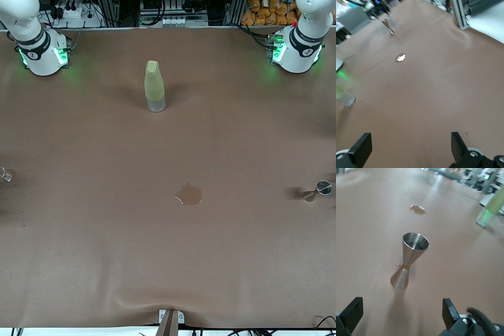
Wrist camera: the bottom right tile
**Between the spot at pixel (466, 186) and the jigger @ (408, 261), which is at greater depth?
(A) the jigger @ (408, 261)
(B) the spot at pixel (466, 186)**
(B) the spot at pixel (466, 186)

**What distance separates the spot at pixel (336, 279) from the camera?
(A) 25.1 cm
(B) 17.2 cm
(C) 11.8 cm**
(A) 25.1 cm

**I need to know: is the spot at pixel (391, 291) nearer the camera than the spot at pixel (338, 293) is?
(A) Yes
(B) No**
(B) No

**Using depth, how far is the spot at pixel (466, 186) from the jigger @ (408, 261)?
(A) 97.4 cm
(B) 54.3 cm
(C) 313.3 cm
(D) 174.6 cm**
(D) 174.6 cm

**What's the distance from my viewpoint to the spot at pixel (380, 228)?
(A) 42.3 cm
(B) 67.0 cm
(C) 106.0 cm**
(A) 42.3 cm

